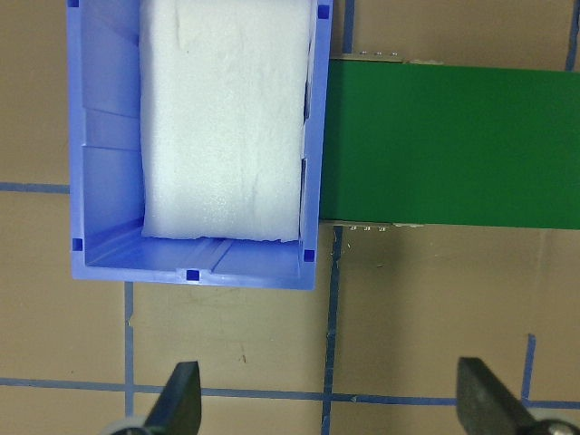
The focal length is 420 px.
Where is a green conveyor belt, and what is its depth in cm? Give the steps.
Position in the image: (462, 145)
Edge pixels: (449, 223), (458, 67)
Span in pixels = √((458 - 449)² + (223 - 67)²) = 156 px
True span ≈ 14.5 cm
Depth = focal length × true span / span in pixels = 420 × 14.5 / 156 = 39.0 cm
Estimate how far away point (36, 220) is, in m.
0.481
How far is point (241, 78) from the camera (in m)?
0.427
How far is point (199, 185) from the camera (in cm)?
44.1
